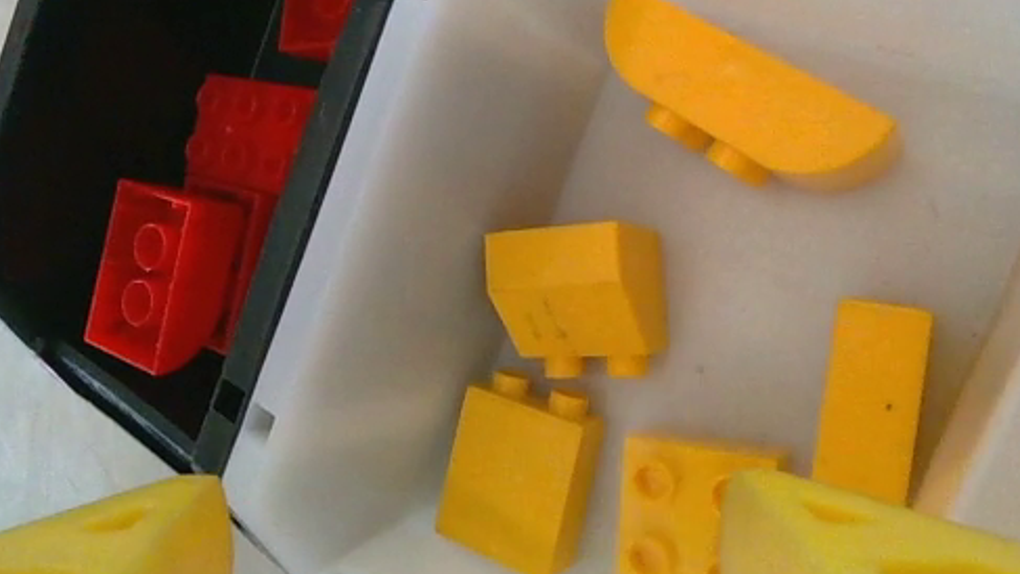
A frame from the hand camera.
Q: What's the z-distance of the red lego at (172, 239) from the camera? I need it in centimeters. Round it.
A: I'd estimate 22 cm.
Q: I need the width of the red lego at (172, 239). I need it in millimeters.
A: Maybe 37 mm.
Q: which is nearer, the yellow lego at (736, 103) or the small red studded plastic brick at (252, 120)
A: The yellow lego is closest.
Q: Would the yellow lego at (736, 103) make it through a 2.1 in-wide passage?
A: yep
